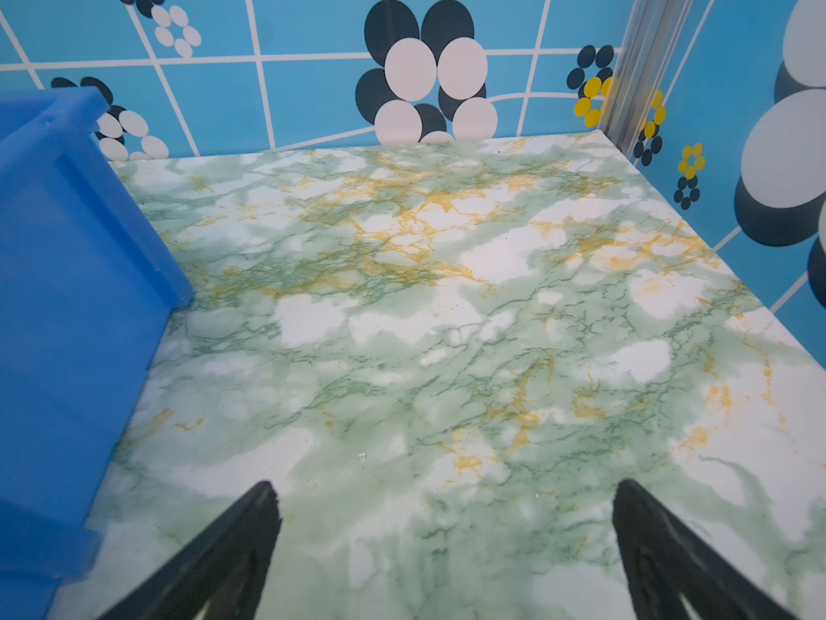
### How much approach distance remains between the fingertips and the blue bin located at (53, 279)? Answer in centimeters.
7.3

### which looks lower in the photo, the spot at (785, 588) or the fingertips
the spot at (785, 588)

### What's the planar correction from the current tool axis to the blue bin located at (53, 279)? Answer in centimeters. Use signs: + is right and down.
-15.8, -3.0

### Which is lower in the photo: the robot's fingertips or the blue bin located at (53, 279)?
the robot's fingertips

